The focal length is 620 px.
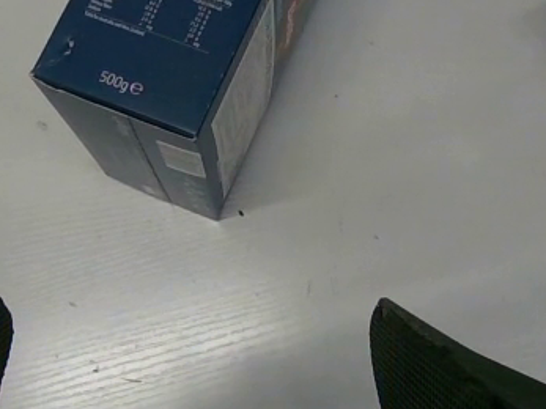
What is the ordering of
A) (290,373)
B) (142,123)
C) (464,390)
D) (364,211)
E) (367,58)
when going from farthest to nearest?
(367,58) → (364,211) → (290,373) → (142,123) → (464,390)

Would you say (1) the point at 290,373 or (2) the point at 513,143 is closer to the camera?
(1) the point at 290,373

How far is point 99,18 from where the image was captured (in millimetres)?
252

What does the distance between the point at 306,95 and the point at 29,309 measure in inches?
8.49

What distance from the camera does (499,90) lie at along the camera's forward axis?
403 mm

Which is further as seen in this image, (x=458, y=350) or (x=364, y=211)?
(x=364, y=211)

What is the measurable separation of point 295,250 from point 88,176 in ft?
0.444

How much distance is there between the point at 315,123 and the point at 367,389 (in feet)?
0.533

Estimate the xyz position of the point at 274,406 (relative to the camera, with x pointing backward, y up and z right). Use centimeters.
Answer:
(-34.8, -11.5, 0.1)

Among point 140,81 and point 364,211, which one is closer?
point 140,81

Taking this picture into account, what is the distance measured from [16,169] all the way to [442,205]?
10.38 inches

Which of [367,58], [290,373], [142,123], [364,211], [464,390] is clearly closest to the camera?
[464,390]

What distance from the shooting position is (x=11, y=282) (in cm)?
35.9

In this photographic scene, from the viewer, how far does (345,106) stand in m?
0.396

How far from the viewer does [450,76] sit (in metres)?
0.404

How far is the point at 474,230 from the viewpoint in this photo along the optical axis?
1.245 ft

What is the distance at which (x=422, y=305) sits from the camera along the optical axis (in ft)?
1.203

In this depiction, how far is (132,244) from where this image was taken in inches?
14.50

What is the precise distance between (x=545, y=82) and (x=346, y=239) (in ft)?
0.528

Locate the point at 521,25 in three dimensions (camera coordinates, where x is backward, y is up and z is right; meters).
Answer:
(-0.415, 0.113, 0.157)

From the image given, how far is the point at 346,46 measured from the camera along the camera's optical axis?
0.407m

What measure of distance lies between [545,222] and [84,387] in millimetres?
289

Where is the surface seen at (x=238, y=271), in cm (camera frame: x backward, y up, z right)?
(-36.7, -4.0, -2.1)
